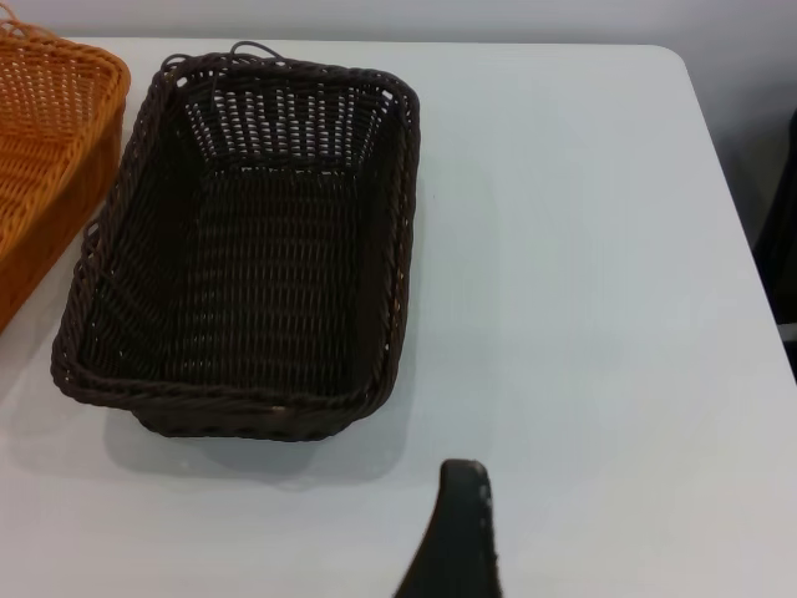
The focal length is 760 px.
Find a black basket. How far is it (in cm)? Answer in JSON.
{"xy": [237, 305], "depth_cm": 55.4}
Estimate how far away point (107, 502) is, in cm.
48.1
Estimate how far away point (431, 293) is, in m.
0.573
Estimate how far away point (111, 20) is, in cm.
74.5
